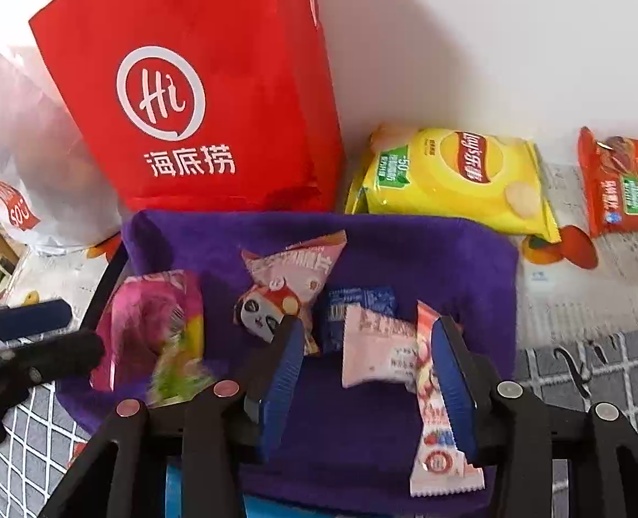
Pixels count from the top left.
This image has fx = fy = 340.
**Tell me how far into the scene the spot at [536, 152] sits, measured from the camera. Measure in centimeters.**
About 31.0 cm from the camera.

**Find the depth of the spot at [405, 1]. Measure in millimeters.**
It's 218 mm away.

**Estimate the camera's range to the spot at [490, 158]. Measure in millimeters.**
269 mm or so.

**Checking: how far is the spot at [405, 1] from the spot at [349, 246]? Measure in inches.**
Best guess: 8.5 in.

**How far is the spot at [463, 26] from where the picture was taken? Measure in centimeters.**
22.4 cm or so.

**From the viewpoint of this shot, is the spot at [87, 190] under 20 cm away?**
No.

